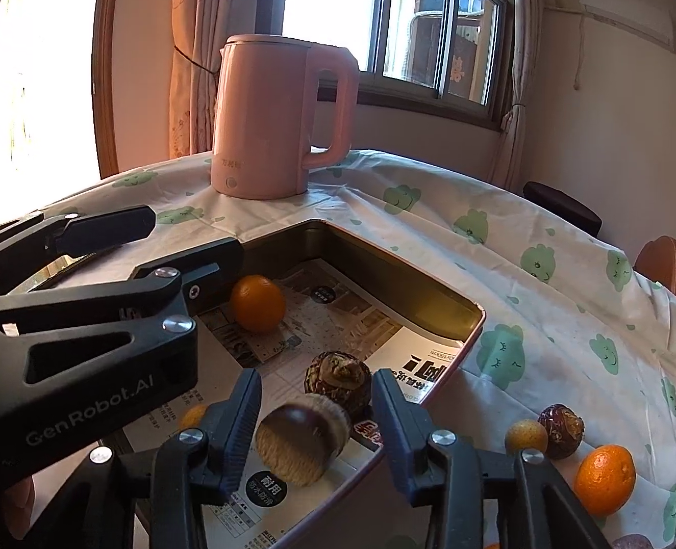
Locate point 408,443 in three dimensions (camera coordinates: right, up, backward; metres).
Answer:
(0.020, -0.045, -0.073)

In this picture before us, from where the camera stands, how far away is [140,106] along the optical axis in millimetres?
732

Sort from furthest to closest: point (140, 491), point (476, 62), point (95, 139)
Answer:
1. point (476, 62)
2. point (95, 139)
3. point (140, 491)

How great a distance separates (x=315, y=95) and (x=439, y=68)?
1584mm

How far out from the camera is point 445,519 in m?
0.046

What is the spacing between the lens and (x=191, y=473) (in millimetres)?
58

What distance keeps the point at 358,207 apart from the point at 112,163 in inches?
35.67

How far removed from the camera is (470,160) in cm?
185.5

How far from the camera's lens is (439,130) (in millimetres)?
1576

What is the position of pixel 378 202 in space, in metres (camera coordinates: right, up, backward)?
(0.051, 0.090, -0.381)

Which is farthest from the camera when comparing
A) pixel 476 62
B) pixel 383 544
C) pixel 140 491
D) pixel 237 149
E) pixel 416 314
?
pixel 476 62

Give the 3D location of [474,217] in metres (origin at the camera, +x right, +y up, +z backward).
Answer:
(0.166, 0.071, -0.351)

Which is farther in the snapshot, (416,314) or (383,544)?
(416,314)

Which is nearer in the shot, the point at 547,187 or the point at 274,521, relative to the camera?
the point at 274,521

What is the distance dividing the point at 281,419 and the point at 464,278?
0.219 m

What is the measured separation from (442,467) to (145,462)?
7.9 cm

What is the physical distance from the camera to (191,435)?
0.226ft

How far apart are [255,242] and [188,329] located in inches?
5.75

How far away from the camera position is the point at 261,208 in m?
0.359

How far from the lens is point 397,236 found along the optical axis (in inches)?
12.79

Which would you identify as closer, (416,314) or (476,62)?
(416,314)

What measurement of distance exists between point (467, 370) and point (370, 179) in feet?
0.946

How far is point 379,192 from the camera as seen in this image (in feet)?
1.287
